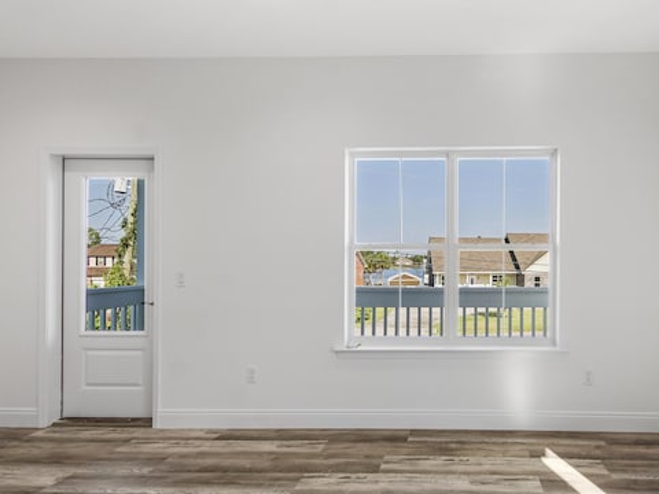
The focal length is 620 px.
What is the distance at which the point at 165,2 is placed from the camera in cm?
364

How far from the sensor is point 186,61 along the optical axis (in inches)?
183

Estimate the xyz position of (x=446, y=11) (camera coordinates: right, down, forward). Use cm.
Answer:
(69, -139, 365)

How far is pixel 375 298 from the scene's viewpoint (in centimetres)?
473

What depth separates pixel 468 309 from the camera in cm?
466

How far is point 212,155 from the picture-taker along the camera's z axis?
464cm

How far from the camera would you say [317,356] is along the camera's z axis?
4.56m

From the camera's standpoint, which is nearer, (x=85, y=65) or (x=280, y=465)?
(x=280, y=465)

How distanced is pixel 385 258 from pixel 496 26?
1826mm

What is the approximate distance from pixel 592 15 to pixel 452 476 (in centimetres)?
283

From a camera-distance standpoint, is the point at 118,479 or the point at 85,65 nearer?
the point at 118,479

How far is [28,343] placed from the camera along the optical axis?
188 inches

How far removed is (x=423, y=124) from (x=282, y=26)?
1.21 metres

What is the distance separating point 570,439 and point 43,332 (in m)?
3.84

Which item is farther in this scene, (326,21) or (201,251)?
(201,251)

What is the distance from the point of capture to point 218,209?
463 cm

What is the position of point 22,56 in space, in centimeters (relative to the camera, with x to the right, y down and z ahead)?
(-223, -139, 473)

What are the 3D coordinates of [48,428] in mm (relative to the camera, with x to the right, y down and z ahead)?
(-2032, 1321, 4689)

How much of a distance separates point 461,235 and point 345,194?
0.94m

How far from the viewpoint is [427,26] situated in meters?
3.90

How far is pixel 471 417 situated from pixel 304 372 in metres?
1.25
